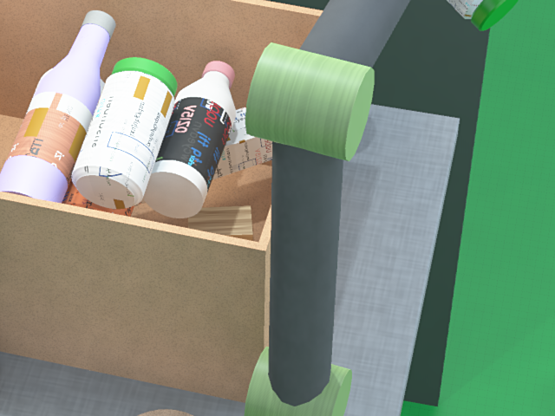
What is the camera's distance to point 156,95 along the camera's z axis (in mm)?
1664

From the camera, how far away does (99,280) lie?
1.634 meters

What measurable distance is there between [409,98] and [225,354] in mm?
668

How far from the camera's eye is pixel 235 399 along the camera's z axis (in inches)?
67.56

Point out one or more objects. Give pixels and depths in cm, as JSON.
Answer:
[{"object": "jar", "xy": [125, 133], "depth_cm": 163.5}]

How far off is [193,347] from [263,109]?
1.418 ft

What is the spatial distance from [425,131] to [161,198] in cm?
37.1

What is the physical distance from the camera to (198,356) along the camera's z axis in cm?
168.1

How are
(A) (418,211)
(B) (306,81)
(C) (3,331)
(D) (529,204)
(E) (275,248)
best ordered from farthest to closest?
1. (D) (529,204)
2. (A) (418,211)
3. (C) (3,331)
4. (E) (275,248)
5. (B) (306,81)

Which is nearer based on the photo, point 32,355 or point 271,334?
point 271,334

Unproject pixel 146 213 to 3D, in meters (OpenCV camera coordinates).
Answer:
(-0.130, 0.006, 1.865)

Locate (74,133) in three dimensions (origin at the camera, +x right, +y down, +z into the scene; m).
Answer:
(-0.183, -0.067, 1.681)

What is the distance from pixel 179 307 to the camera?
163.4 cm

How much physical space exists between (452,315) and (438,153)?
90.4cm

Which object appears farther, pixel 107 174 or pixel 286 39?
pixel 286 39

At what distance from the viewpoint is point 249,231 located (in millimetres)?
1814

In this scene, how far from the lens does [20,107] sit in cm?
193.8

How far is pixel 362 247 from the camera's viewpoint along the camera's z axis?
1844mm
